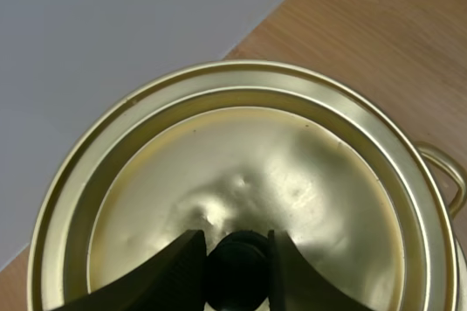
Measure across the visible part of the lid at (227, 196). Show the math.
True size: about 15.7 cm
Endpoints: (55, 176), (449, 222)
Size in the image = sqrt((449 - 55)^2 + (222 - 176)^2) = 397 px
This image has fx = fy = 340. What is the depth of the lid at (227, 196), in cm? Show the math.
Depth = focal length * true size / size in the image = 340 * 15.7 / 397 = 13.4 cm
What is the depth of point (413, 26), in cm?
36.8
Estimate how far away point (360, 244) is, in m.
0.14
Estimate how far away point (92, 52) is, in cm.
29.5
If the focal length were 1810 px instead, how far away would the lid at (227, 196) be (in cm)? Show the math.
Depth = focal length * true size / size in the image = 1810 * 15.7 / 397 = 71.6 cm
